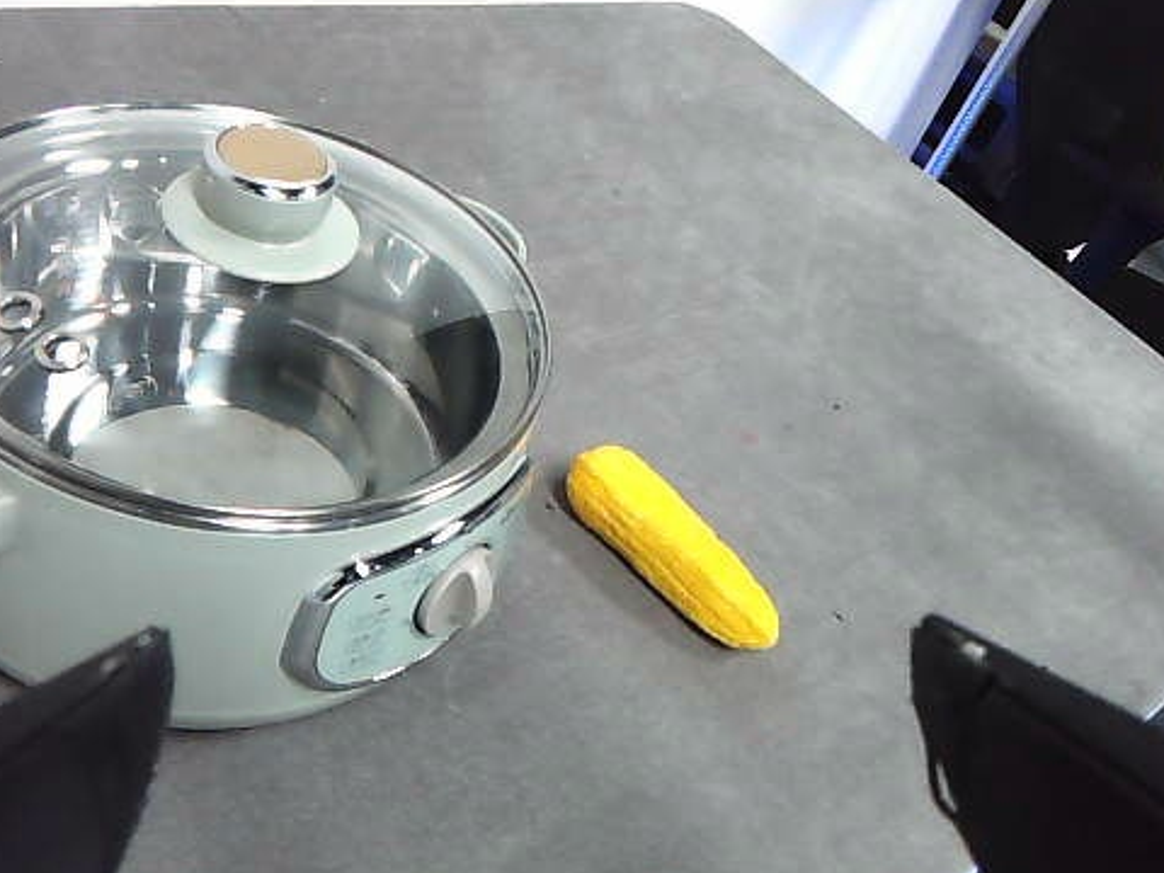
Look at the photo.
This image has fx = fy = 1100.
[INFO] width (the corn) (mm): 41
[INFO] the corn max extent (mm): 133
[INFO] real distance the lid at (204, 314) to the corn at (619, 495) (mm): 219
